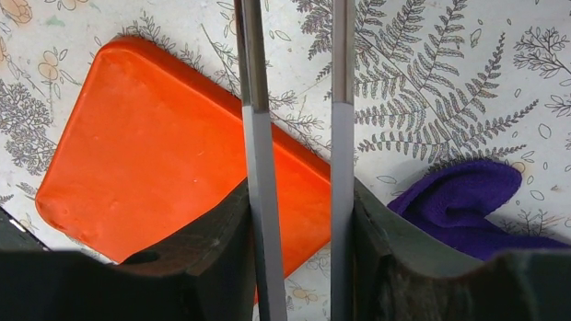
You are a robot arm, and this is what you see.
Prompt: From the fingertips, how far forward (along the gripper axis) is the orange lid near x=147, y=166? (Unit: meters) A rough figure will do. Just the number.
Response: 0.07

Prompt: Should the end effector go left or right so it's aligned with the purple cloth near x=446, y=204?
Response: right

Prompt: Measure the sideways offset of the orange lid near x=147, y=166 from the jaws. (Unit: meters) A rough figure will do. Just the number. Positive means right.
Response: -0.10

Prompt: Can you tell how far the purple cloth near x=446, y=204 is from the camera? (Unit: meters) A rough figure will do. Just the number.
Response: 0.23

